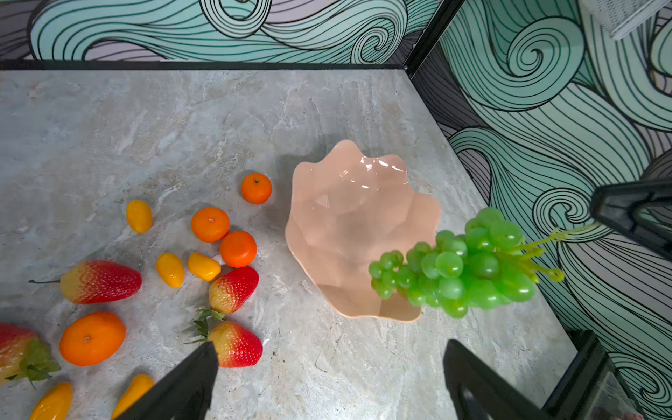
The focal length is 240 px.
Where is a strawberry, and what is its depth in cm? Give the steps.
Location: (236, 343)
Edges: (224, 322), (247, 366)
Apparent size = sqrt((247 - 224)**2 + (366 - 322)**2) = 50 px
Real size ~ 5.1 cm
Distance from the camera = focal length * real size / apparent size = 240 * 5.1 / 50 = 24.5 cm
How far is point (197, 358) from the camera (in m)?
0.08
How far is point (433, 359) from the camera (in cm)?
34.8
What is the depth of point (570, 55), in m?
0.42
